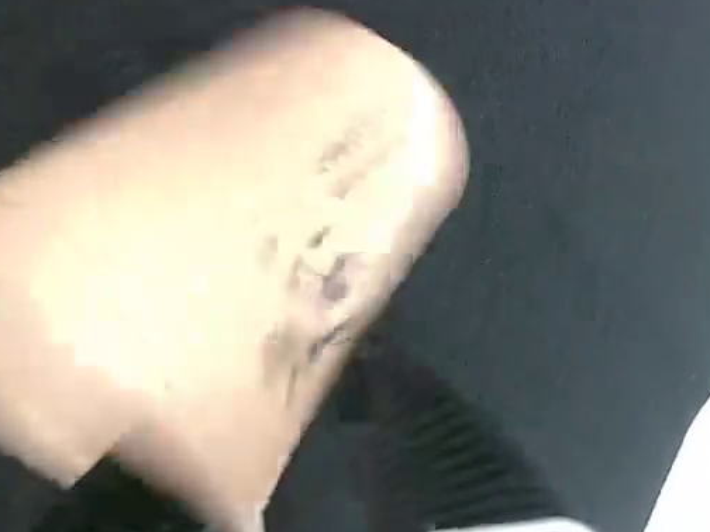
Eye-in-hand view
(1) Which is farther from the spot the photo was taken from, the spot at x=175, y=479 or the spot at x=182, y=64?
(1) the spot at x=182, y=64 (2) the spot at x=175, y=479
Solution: (1)
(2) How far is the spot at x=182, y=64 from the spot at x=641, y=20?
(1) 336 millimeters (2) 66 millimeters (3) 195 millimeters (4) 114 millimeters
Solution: (3)
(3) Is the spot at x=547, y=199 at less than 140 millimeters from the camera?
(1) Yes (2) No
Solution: (2)
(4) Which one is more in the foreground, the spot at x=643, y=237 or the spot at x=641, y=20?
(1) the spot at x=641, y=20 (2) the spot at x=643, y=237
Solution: (1)
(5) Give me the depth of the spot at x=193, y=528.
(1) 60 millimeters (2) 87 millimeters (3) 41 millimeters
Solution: (2)
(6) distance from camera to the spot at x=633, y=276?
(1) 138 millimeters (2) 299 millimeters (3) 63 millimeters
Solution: (2)
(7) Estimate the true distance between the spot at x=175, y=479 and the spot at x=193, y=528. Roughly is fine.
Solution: 9 millimeters
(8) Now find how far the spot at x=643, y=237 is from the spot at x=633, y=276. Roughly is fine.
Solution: 19 millimeters
